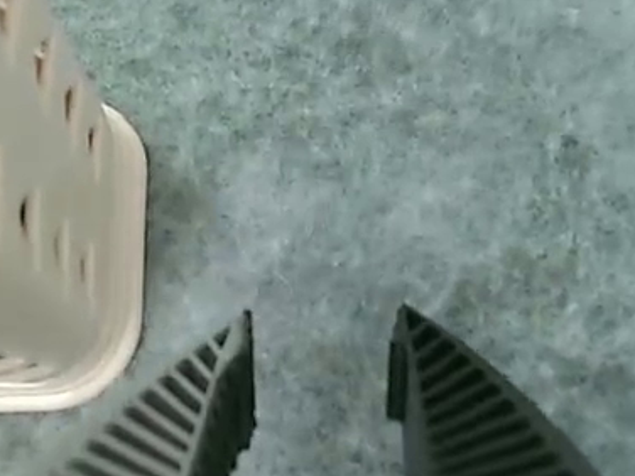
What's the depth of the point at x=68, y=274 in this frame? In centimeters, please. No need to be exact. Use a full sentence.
From the viewpoint of this photo, the point at x=68, y=274 is 13 cm away.
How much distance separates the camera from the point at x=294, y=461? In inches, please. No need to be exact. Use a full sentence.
In this image, the depth of the point at x=294, y=461 is roughly 6 in.
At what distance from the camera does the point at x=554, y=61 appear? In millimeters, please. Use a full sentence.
The point at x=554, y=61 is at a depth of 180 mm.
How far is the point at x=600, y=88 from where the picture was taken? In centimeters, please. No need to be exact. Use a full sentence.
The point at x=600, y=88 has a depth from the camera of 18 cm.
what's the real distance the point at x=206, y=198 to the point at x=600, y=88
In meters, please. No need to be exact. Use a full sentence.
From the point at x=206, y=198 to the point at x=600, y=88 it is 0.10 m.
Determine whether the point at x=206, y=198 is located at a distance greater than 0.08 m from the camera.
yes
